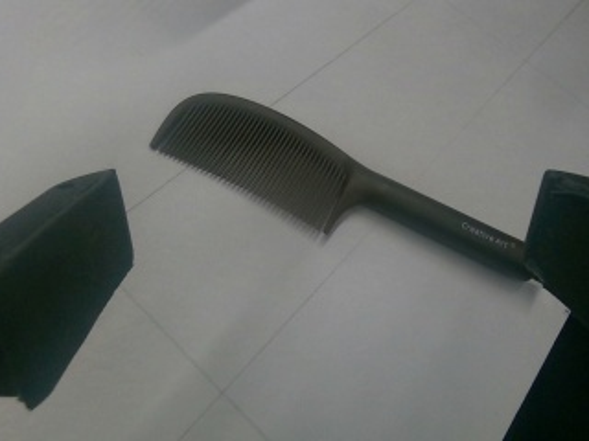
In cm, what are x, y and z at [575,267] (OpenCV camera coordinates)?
(5.4, 0.9, 7.6)

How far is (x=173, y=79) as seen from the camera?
0.234 meters

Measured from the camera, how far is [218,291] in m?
0.189

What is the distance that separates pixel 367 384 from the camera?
0.596 ft

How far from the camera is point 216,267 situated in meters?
0.193

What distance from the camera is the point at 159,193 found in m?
0.204

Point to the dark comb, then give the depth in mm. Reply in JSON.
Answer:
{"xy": [280, 160], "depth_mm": 216}

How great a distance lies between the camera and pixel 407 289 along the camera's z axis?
203 mm

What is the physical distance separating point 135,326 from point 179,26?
18.4 centimetres

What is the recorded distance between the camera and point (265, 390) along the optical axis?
17.4 centimetres

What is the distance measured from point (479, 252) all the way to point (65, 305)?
7.40 inches

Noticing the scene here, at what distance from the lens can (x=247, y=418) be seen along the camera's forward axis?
169mm

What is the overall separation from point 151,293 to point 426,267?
0.138 meters

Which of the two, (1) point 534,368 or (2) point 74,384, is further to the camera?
(1) point 534,368

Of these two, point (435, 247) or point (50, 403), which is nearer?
point (50, 403)

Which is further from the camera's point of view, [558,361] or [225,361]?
[558,361]

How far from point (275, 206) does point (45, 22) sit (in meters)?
0.176

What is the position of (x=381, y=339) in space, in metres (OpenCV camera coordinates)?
(0.042, 0.057, 0.191)
